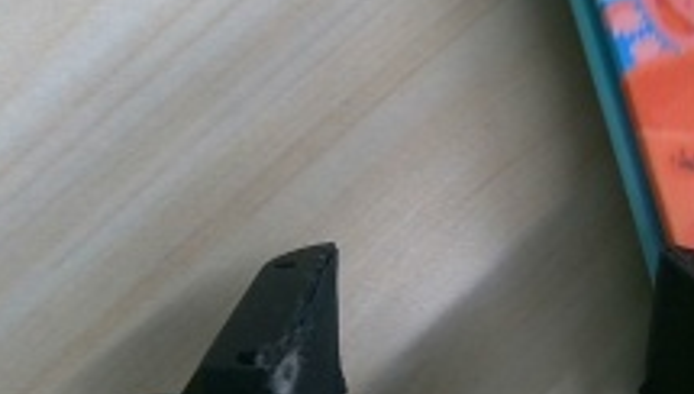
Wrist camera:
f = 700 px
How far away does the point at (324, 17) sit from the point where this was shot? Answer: ~0.138m.
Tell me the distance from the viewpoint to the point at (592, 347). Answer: ~0.129m.
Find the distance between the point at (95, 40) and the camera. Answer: ~0.132m.
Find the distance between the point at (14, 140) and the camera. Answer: ~0.127m.
